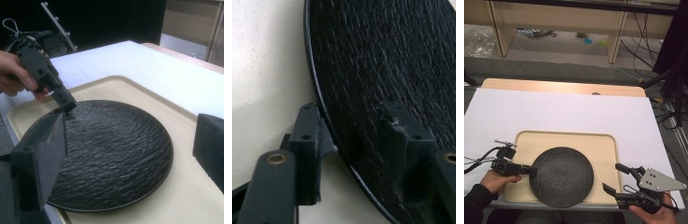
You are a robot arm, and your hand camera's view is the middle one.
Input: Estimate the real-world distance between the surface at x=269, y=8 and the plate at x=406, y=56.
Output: 106 mm.
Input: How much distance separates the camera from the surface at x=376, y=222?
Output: 156 mm.
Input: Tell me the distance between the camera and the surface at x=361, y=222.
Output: 151 mm.
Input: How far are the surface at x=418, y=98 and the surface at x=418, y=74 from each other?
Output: 21 mm.
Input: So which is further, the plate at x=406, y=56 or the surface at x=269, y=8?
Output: The plate at x=406, y=56.
